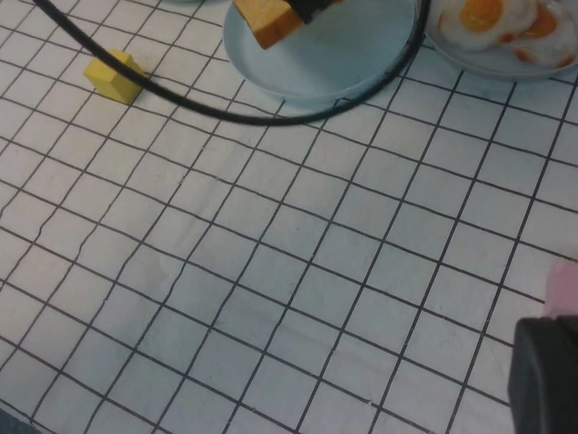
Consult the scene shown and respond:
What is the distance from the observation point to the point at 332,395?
0.392 m

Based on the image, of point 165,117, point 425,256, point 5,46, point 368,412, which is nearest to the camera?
point 368,412

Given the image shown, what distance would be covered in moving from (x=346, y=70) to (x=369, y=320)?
9.52 inches

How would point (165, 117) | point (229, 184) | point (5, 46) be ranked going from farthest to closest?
point (5, 46) → point (165, 117) → point (229, 184)

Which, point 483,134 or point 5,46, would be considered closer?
point 483,134

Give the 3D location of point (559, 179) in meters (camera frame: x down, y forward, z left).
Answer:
(-0.030, 0.424, -0.216)

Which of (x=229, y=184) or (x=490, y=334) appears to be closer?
(x=490, y=334)

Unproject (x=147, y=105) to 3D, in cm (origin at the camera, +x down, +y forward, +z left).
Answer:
(-11.0, 55.7, 13.9)

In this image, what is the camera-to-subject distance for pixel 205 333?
1.431ft

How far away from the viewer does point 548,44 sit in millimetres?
475

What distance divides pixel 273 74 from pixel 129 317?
0.851 ft

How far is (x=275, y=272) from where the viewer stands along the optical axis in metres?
0.446

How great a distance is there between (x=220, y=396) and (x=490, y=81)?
351 mm

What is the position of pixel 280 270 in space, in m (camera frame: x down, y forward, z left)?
(0.044, 0.445, 0.007)

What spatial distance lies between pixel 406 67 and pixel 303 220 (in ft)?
0.586

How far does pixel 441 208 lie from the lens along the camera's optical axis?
17.20 inches

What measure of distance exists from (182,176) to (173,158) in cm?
2.4

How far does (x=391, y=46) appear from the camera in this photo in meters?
0.513

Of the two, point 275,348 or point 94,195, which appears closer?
point 275,348

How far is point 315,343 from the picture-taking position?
0.412 metres

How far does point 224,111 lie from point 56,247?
0.194 meters

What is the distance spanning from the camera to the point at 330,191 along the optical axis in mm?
467

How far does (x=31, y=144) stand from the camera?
56.8 cm
